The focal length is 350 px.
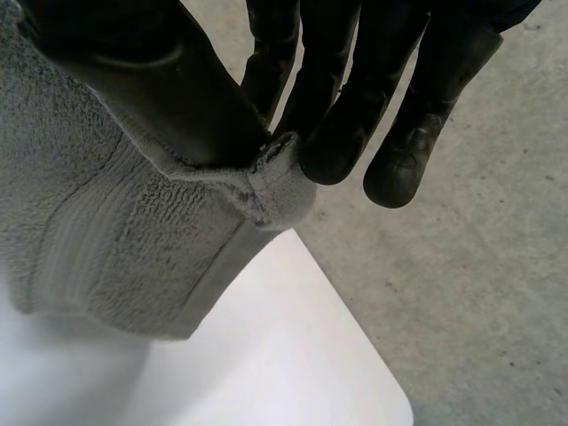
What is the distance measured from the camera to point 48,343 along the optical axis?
0.298 metres

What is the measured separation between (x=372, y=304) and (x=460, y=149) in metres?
0.353

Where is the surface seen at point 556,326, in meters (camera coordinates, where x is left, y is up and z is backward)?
(-0.468, -0.197, -0.588)

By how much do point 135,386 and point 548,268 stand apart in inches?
25.53

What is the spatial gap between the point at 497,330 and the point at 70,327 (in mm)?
674

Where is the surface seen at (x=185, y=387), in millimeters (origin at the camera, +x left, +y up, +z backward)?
(100, -186, -364)

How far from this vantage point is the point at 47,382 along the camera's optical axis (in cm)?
28.3

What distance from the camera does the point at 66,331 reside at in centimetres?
31.3

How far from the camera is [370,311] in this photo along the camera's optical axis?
739mm

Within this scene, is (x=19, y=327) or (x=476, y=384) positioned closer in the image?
(x=19, y=327)

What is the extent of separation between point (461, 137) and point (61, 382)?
26.56 inches

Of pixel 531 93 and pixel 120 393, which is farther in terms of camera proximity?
pixel 531 93

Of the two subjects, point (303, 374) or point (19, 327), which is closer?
point (19, 327)

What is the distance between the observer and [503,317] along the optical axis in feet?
2.046

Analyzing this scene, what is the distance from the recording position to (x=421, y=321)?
69.1cm

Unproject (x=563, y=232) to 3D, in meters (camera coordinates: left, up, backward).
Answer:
(-0.468, -0.038, -0.574)

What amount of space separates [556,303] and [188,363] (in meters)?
0.602

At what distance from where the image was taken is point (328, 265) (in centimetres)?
77.3

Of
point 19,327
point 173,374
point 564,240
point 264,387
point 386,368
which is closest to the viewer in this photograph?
point 19,327

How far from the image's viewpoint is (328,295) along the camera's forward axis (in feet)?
2.387

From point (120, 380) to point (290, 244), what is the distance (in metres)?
0.465

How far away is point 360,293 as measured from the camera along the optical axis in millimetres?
745

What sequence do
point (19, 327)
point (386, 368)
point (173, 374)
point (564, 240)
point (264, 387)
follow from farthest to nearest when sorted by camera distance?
point (386, 368) > point (564, 240) > point (264, 387) > point (173, 374) > point (19, 327)
